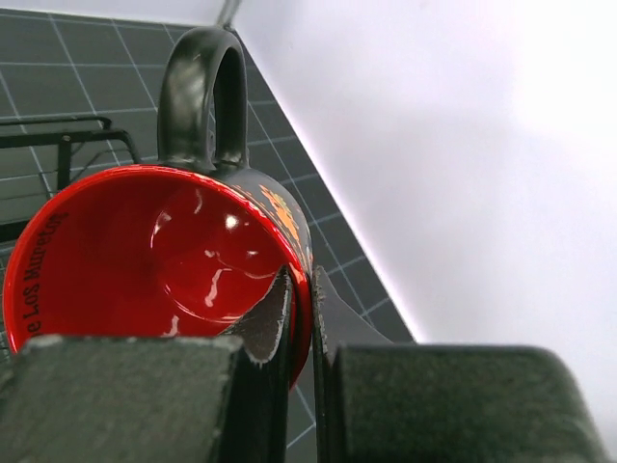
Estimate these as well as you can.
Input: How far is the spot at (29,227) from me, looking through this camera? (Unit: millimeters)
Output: 118 mm.
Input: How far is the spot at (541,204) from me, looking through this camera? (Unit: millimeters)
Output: 581 mm.
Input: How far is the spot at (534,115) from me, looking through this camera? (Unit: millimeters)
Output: 554 mm.
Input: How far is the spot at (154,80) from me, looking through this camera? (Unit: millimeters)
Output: 743 mm.
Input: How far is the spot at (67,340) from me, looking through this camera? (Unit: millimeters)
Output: 35 mm.
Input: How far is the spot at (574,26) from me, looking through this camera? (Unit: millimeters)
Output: 497 mm.
